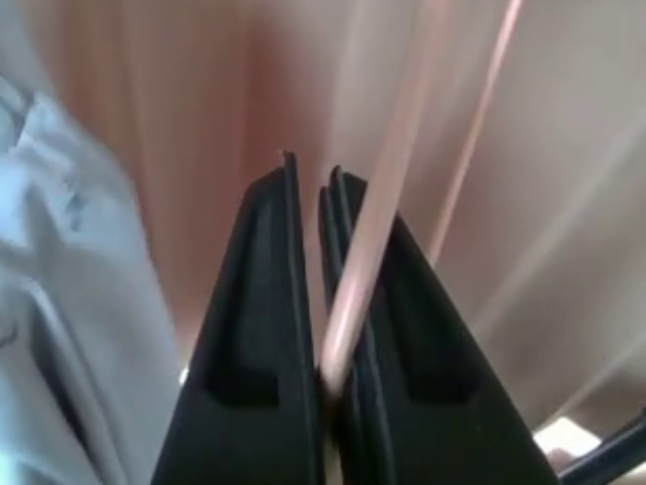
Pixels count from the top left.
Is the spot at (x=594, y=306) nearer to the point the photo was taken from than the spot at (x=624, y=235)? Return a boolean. False
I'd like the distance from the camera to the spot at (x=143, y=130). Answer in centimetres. 59.1
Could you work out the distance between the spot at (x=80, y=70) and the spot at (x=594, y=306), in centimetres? 58.1
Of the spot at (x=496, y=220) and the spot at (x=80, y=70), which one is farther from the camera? spot at (x=496, y=220)
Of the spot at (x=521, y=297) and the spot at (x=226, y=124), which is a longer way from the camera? spot at (x=521, y=297)
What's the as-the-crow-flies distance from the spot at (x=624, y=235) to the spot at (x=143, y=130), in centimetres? 45.6
